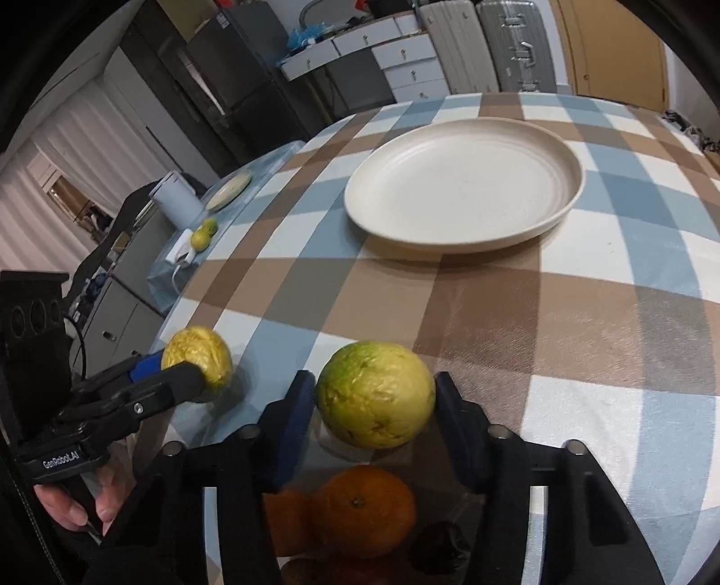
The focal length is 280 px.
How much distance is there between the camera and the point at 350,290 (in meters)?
0.192

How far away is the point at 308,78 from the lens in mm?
1436

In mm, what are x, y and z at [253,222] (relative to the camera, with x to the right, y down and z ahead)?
(-162, -122, 337)

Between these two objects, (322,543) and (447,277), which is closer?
(322,543)

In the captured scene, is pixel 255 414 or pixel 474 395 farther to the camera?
pixel 255 414

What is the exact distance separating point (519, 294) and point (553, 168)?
0.132 metres

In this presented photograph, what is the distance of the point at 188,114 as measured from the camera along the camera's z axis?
65.07 inches

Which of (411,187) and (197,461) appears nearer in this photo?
(197,461)

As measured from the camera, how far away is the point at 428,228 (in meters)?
0.192

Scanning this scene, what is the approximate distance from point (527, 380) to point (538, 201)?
0.133 m

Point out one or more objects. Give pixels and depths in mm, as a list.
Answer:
- smoother yellow-green fruit [376,394]: 95 mm
- empty cream plate [464,180]: 208 mm

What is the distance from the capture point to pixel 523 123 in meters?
0.190

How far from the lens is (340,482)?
9.2 cm

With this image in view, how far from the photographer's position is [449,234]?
7.14 inches

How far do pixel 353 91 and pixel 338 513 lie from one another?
2445 mm

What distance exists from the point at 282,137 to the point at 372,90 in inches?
31.82

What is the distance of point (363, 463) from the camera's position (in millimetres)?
125

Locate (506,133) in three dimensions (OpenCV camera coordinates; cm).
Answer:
(13.4, -17.8, 20.9)
